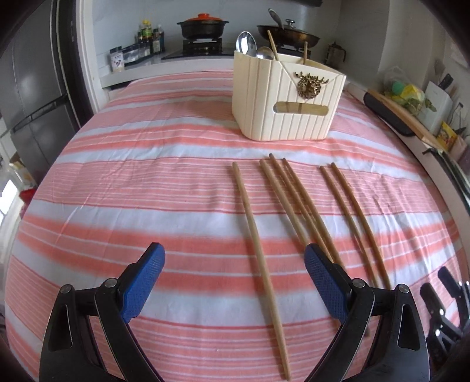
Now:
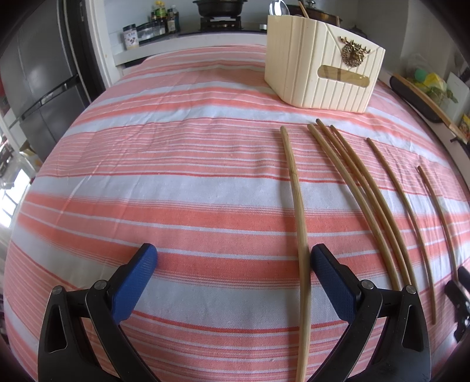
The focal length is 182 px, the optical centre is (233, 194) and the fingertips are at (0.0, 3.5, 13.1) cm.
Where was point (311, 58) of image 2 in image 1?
[266, 97]
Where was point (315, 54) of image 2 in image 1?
[270, 93]
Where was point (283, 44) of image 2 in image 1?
[243, 83]
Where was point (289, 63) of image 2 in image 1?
[247, 101]
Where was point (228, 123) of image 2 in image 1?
[191, 162]
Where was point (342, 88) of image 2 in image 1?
[299, 120]
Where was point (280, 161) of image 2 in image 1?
[230, 196]
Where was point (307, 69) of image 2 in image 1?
[263, 107]
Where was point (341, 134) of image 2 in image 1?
[293, 165]
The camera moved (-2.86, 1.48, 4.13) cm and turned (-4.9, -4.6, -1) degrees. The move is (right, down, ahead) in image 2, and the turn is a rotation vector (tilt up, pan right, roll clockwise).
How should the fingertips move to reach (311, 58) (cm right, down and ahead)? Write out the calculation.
Match in image 1: (266, 97)
Lens distortion: too large to triangulate
Depth ≈ 15.3 cm
Right of the camera ≈ 9.0 cm
Down from the camera ≈ -15.8 cm
Offset = (right, down, depth) - fingertips = (9.0, -15.8, 15.3) - (0.0, 3.5, 13.1) = (9.0, -19.3, 2.2) cm
Would the fingertips close on that exact spot? no
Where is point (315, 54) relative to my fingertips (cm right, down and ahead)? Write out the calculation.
Match in image 1: (270, 93)
Lens distortion: too large to triangulate
Depth ≈ 14.7 cm
Right of the camera ≈ 9.5 cm
Down from the camera ≈ -16.2 cm
Offset = (right, down, depth) - fingertips = (9.5, -16.2, 14.7) - (0.0, 3.5, 13.1) = (9.5, -19.7, 1.6) cm
Would the fingertips close on that exact spot? no
